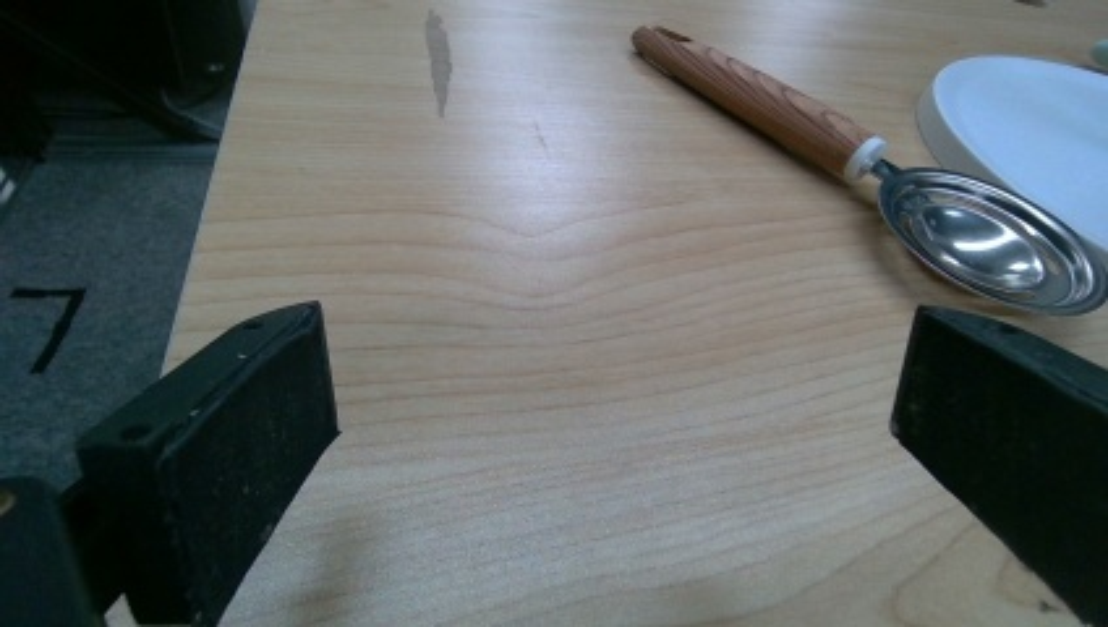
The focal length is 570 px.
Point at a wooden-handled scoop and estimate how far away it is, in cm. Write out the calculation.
Position in the image: (821, 137)
Endpoints: (744, 119), (768, 76)
Apparent size = sqrt((768 - 744)**2 + (119 - 76)**2) = 49 px
Actual size ~ 1.9 cm
Distance from the camera = focal length * actual size / apparent size = 570 * 1.9 / 49 = 22.1 cm
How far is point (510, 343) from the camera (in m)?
0.14
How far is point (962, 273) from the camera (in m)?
0.18
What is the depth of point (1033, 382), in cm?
6.8
